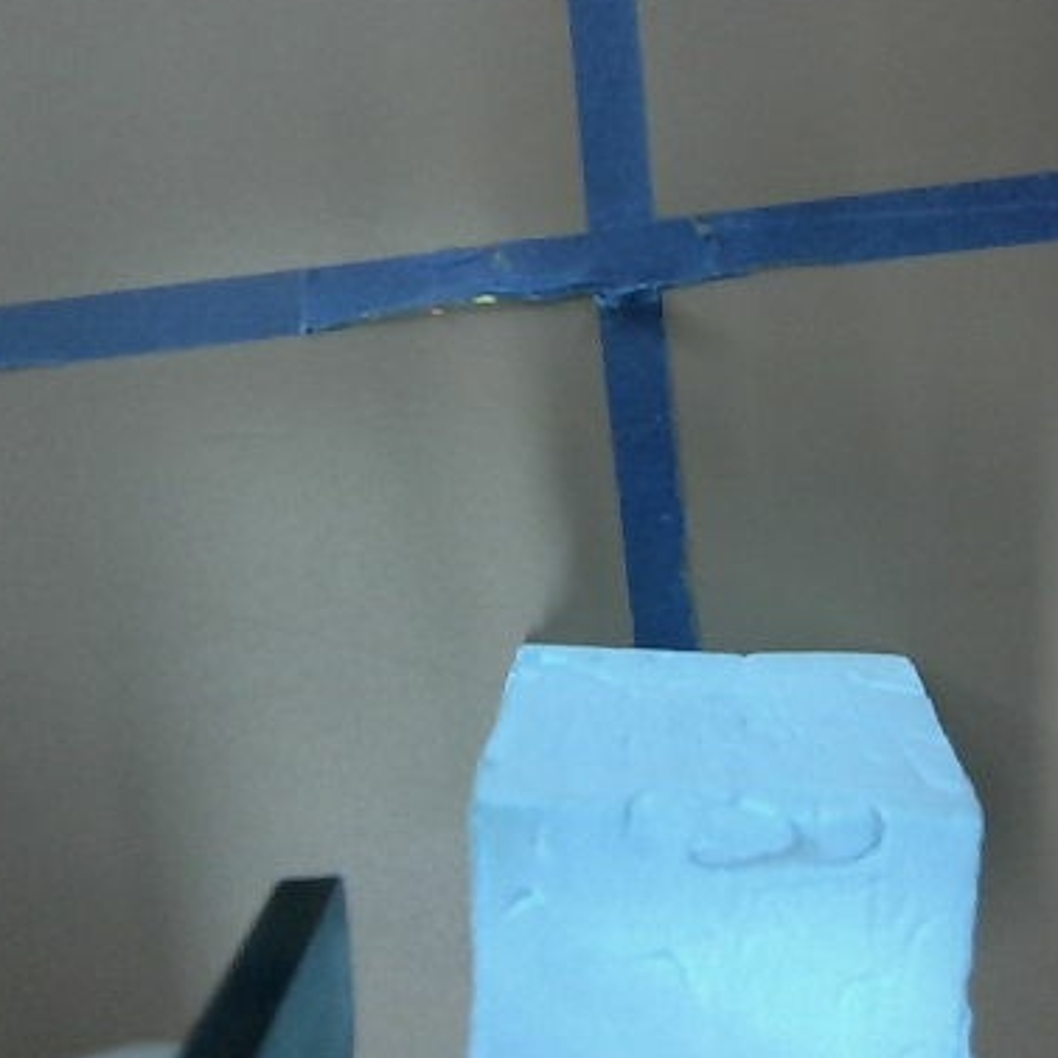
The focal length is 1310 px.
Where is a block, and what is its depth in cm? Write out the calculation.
Pixel: (725, 843)
Edges: (477, 873), (976, 883)
Span in the image = sqrt((976 - 477)^2 + (883 - 873)^2) = 499 px
Physical span: about 5.5 cm
Distance = focal length * physical span / span in the image = 1310 * 5.5 / 499 = 14.4 cm
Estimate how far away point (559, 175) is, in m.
0.193
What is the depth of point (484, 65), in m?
0.192
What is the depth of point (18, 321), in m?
0.201
